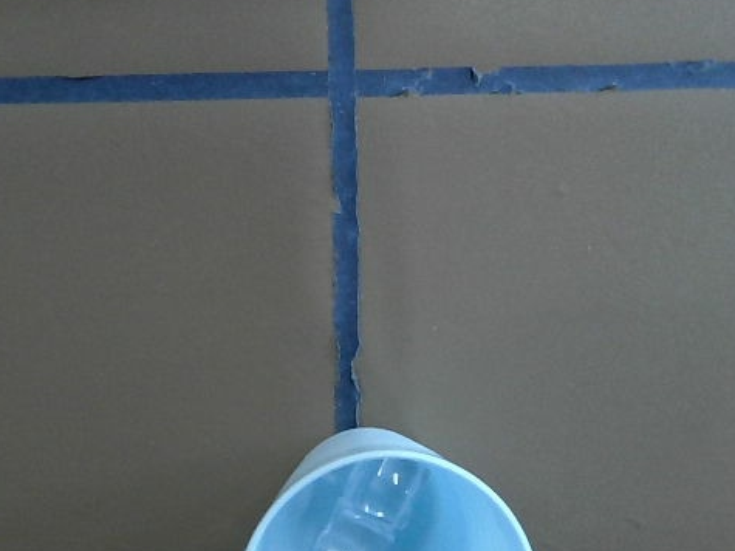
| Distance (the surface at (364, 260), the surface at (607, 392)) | 0.102 m. |
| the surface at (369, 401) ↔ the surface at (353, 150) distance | 0.092 m. |
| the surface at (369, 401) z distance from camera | 0.262 m. |
